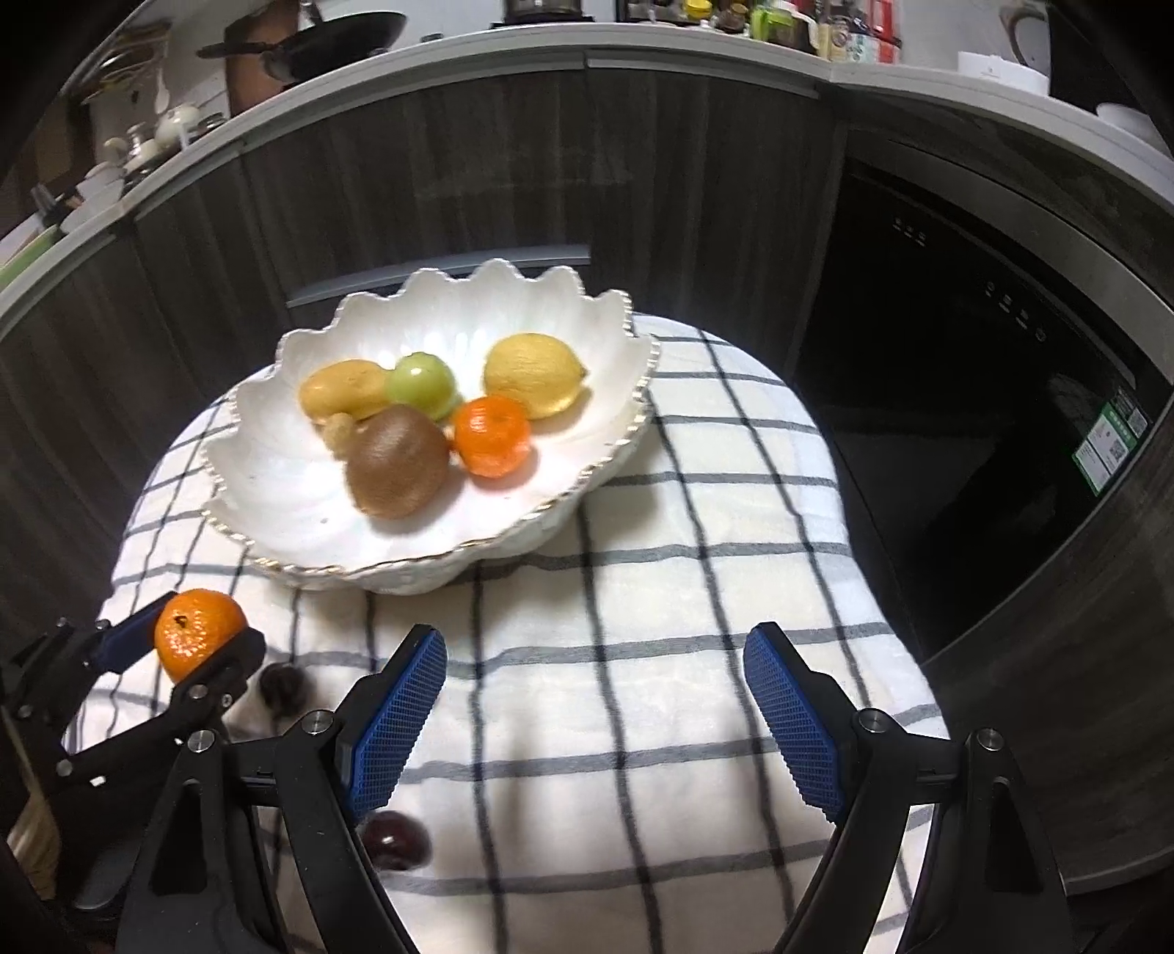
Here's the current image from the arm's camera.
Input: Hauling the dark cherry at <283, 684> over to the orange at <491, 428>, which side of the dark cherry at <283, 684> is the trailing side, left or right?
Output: left
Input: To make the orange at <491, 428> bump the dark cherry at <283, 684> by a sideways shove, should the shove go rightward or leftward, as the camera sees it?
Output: leftward
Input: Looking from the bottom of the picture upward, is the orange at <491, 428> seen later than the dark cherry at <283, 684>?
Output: yes
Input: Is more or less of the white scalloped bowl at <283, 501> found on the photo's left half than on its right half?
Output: more
